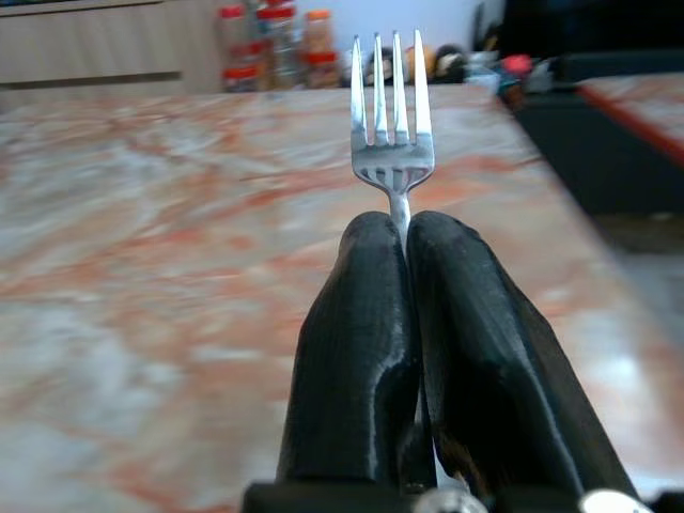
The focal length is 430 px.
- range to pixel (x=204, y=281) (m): 0.295
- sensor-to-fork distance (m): 0.121
